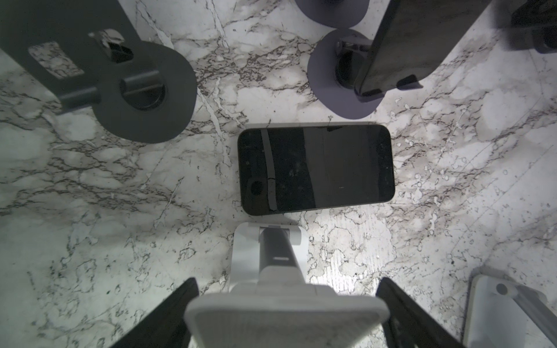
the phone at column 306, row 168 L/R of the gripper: right
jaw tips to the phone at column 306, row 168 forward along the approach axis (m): 0.102
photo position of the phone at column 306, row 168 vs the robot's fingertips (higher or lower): higher
